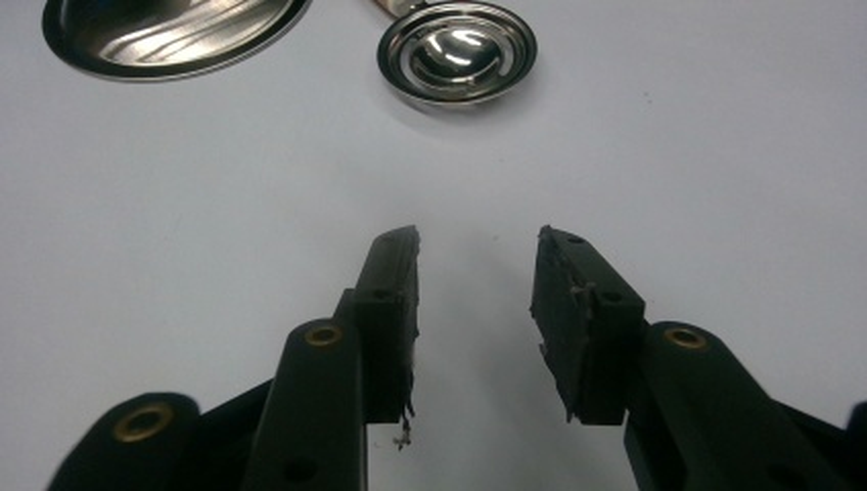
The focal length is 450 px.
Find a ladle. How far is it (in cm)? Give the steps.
Pixel: (457, 56)
Edges: (379, 52), (534, 52)
Span in pixels = 534 - 379 = 155 px
Physical span ≈ 7.2 cm
Distance from the camera = focal length * physical span / span in pixels = 450 * 7.2 / 155 = 20.9 cm
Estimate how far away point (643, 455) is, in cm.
6.4
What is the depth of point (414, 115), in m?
0.204
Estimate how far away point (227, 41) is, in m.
0.227
